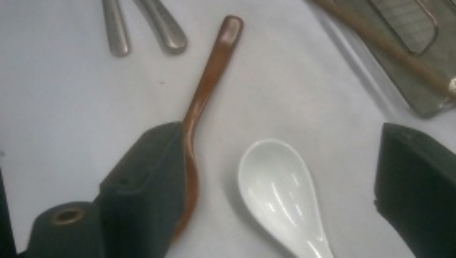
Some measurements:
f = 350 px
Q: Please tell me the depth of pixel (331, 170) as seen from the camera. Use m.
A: It's about 0.221 m away.
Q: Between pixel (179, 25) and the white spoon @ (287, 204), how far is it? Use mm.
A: roughly 154 mm
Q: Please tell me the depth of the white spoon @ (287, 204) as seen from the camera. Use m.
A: Roughly 0.195 m.
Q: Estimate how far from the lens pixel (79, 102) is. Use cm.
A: 22.6 cm or so.
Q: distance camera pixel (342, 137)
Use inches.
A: I'd estimate 9.1 in.
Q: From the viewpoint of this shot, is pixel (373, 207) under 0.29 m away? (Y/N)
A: Y
